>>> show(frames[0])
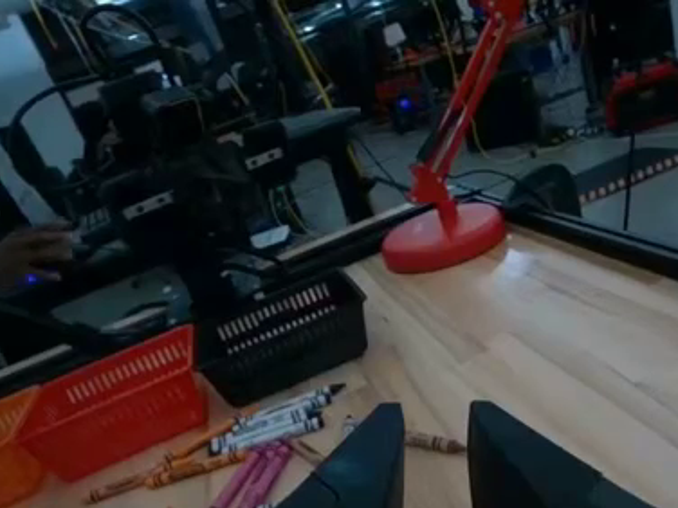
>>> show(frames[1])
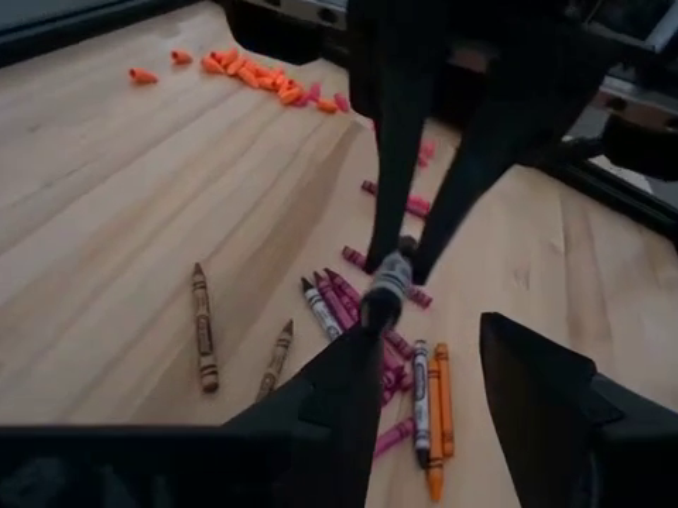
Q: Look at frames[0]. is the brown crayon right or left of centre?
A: left
